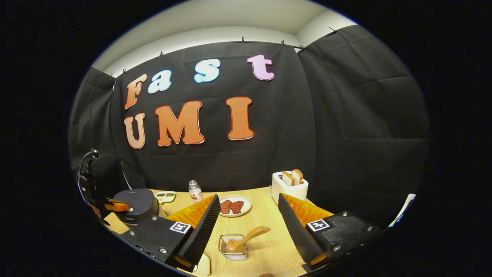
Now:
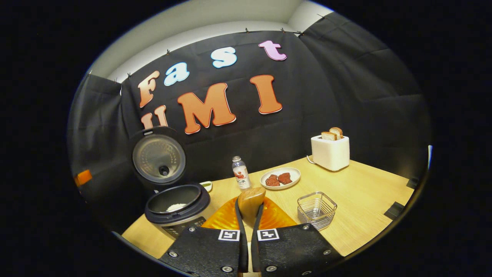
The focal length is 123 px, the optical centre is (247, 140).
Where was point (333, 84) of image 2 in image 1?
[319, 113]
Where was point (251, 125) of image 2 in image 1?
[218, 149]
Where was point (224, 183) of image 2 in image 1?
[186, 196]
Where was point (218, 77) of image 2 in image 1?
[196, 93]
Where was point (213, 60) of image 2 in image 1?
[196, 73]
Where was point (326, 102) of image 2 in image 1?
[305, 133]
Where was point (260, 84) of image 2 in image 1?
[235, 107]
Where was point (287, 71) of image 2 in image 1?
[269, 94]
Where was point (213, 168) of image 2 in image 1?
[178, 181]
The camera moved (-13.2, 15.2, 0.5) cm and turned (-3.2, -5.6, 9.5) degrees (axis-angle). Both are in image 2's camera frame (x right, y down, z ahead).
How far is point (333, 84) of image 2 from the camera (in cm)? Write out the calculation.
Same point in image 1: (319, 113)
Lens distortion: too large to triangulate
Depth by eye ≈ 70.7 cm
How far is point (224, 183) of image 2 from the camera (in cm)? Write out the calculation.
Same point in image 1: (186, 196)
Lens distortion: too large to triangulate
Depth by eye ≈ 73.7 cm
